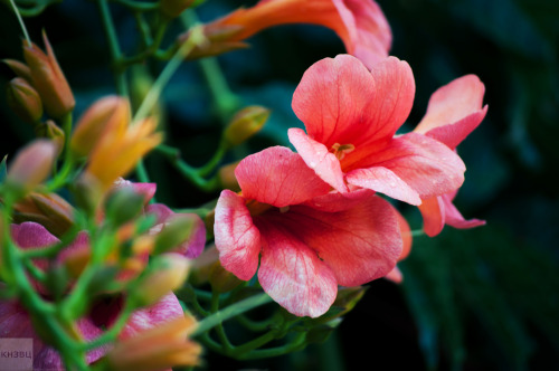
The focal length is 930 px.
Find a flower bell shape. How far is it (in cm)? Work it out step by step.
Position in the image: (303, 234)
Opposite edges: (218, 202), (392, 265)
Size in the image = √((392 − 218)² + (265 − 202)²) = 185 px
True size ≈ 6.1 cm
Distance from the camera = focal length × true size ÷ size in the image = 930 × 6.1 ÷ 185 = 30.7 cm
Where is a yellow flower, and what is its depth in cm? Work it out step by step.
Position in the image: (121, 149)
Opposite edges: (93, 176), (152, 119)
Size in the image = √((152 − 93)² + (176 − 119)²) = 82 px
True size ≈ 2.2 cm
Distance from the camera = focal length × true size ÷ size in the image = 930 × 2.2 ÷ 82 = 25.0 cm
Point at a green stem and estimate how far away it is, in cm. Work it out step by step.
Position in the image: (168, 74)
Opposite edges: (133, 122), (200, 28)
Size in the image = √((200 − 133)² + (122 − 28)²) = 115 px
True size ≈ 4.4 cm
Distance from the camera = focal length × true size ÷ size in the image = 930 × 4.4 ÷ 115 = 35.6 cm
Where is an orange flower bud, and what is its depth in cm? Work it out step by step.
Position in the image: (49, 79)
Opposite edges: (32, 44), (65, 114)
Size in the image = √((65 − 32)² + (114 − 44)²) = 77 px
True size ≈ 2.9 cm
Distance from the camera = focal length × true size ÷ size in the image = 930 × 2.9 ÷ 77 = 35.0 cm
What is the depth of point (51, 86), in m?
0.35
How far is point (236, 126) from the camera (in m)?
0.40
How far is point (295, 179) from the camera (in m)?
0.30
